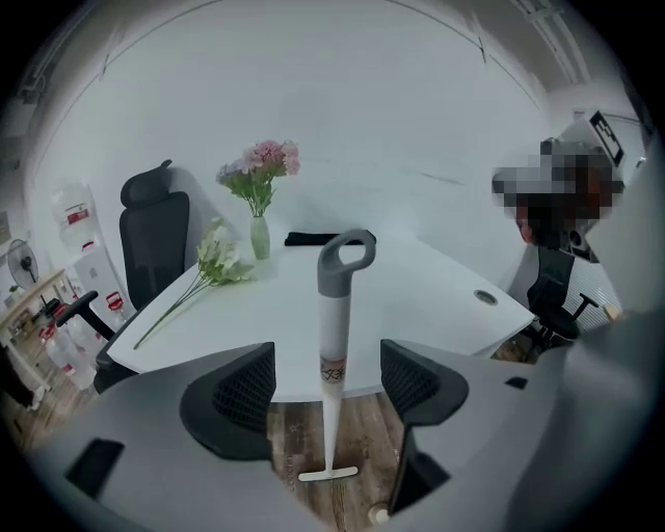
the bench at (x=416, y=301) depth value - 31.2 centimeters
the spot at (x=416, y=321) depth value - 26.0 centimeters
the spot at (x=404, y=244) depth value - 64.0 centimeters
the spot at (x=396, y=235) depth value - 73.7 centimeters
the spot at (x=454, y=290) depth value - 34.2 centimeters
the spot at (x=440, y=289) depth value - 34.9 centimeters
